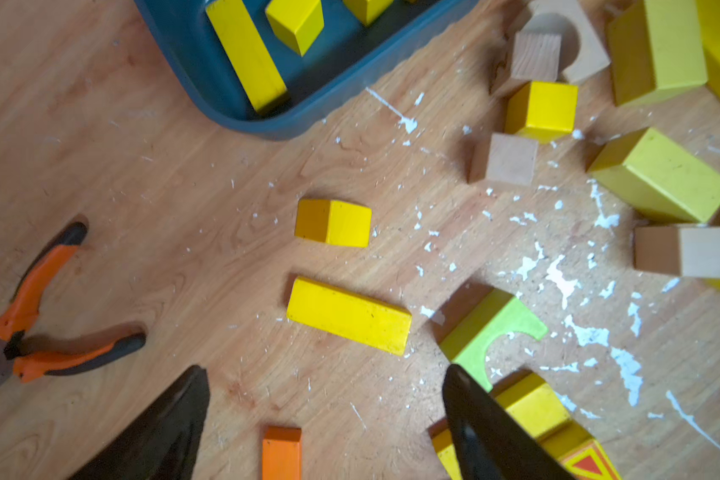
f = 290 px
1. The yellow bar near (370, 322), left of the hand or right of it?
right
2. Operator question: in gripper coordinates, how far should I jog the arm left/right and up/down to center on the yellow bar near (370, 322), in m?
0.035 to the right, 0.070 down
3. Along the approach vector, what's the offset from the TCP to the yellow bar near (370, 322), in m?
0.092
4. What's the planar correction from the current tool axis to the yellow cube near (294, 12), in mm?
20 to the left, 119 up
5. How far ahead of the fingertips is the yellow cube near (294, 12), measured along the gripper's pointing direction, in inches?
7.2
